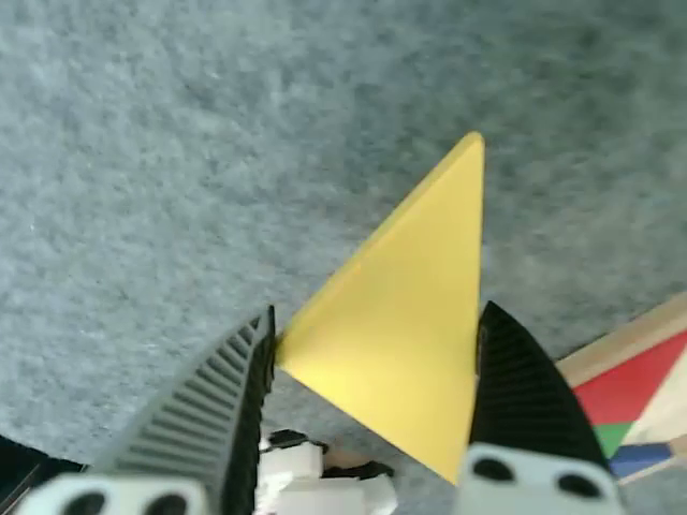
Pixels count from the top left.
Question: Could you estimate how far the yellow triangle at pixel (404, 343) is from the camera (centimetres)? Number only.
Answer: 11.8

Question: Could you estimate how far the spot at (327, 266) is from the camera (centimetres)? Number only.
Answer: 18.3

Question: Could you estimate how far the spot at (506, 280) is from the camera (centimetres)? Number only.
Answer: 18.6

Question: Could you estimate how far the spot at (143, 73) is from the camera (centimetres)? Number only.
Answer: 13.4

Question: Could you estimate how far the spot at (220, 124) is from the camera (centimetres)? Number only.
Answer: 14.4

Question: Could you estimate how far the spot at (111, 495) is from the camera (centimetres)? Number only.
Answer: 7.1

